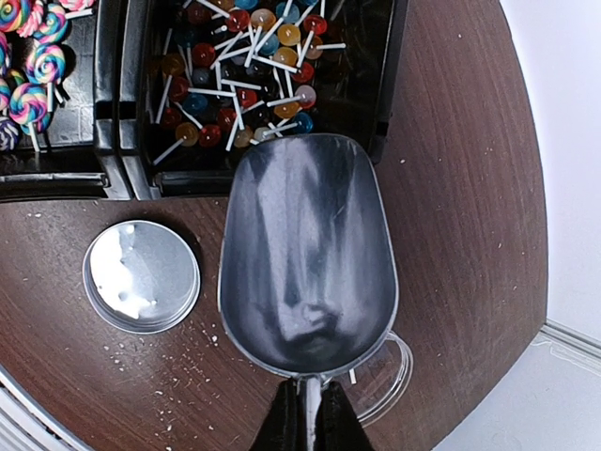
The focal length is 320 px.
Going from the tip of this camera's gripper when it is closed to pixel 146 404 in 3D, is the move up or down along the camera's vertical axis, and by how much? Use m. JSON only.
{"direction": "down", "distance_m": 0.107}

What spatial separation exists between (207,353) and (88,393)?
118mm

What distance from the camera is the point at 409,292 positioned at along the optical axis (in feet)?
1.071

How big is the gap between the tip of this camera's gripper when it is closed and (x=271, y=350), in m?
0.019

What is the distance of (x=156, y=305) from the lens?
0.219 meters

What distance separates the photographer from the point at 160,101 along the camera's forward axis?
0.518 ft

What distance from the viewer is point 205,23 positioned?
0.501ft

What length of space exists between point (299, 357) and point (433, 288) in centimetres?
29.4

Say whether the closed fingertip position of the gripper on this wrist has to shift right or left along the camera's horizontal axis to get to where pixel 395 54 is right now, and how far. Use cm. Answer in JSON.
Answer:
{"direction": "right", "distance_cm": 4.4}

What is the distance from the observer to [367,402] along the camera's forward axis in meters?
0.339

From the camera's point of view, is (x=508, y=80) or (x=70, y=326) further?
(x=508, y=80)

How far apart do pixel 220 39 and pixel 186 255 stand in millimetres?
148

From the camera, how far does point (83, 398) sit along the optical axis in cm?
20.2

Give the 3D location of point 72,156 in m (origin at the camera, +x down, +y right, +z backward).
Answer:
(-0.039, -0.136, -0.149)

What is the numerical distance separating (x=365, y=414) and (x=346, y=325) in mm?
324

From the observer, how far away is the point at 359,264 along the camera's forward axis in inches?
4.33

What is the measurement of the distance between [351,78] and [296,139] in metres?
0.066

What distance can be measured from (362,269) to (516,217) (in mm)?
411

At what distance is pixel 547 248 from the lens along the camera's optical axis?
47.8 cm

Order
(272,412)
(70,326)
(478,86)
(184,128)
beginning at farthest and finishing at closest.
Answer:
(478,86), (70,326), (184,128), (272,412)

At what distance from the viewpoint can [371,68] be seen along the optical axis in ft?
0.492

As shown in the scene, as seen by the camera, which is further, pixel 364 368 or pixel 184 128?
pixel 364 368

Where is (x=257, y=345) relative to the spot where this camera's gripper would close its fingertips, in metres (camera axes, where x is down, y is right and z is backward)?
(-0.017, -0.016, -0.001)

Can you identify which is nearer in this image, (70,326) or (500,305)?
(70,326)

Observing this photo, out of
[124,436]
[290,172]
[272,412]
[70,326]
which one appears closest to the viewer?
[272,412]

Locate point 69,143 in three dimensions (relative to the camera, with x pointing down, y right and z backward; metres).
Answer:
(-0.049, -0.143, -0.153)

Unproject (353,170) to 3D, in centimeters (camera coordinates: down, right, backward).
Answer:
(-2.1, 2.0, -12.7)
